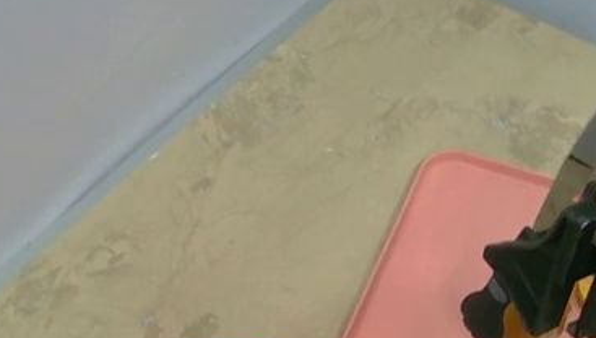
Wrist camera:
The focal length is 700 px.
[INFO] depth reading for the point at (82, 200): 71.2 centimeters
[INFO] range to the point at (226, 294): 64.1 centimeters
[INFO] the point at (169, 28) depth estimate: 73.0 centimeters
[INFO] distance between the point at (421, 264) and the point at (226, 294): 18.1 centimeters
